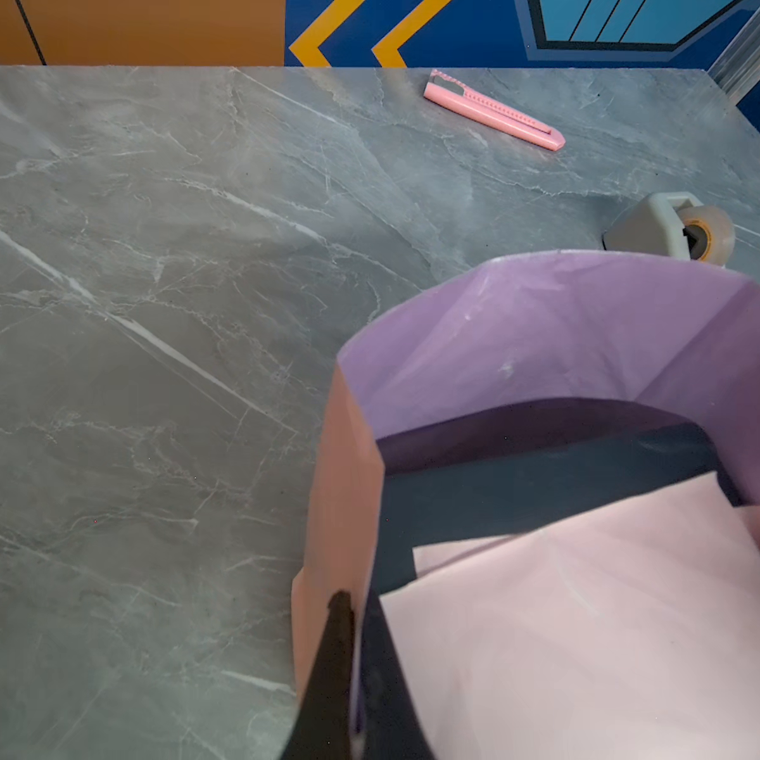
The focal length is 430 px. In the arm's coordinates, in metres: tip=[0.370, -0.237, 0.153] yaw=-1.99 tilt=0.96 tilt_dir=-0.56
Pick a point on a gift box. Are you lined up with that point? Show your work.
Gift box: at (522, 501)
Where the gripper would land, going straight down: (300, 616)
Error right in the picture ~ 0.049 m
Error up in the picture ~ 0.026 m
Picture right, in the arm's axes = (cos(yaw), sin(yaw)) = (cos(-1.99), sin(-1.99)) = (-0.407, -0.913)
Picture up, in the arm's axes = (-sin(yaw), cos(yaw)) = (0.913, -0.407)
Move = error right * picture right + error up * picture up = 0.049 * (-0.407, -0.913) + 0.026 * (0.913, -0.407) = (0.004, -0.055) m
New position = tip + move = (0.370, -0.237) + (0.004, -0.055) = (0.374, -0.292) m
Length of the move = sqrt(0.004**2 + (-0.055)**2) = 0.055 m
Lined up (within 0.02 m)? 0.055 >= 0.02, so no
